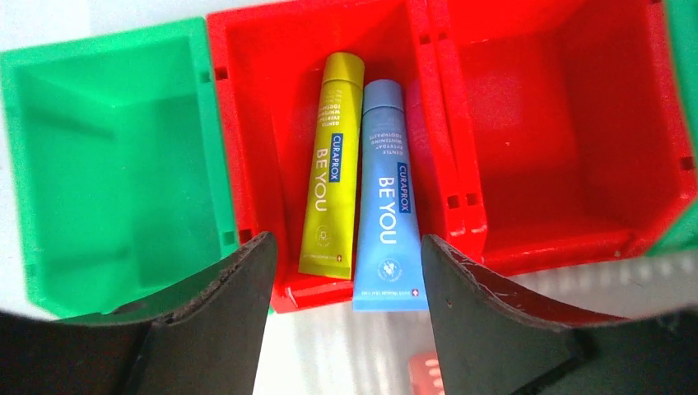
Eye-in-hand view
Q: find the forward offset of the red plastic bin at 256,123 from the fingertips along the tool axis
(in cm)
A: roughly 9.8 cm
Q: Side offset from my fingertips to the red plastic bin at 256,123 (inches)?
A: left: 2.3 in
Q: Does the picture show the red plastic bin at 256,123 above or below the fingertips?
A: above
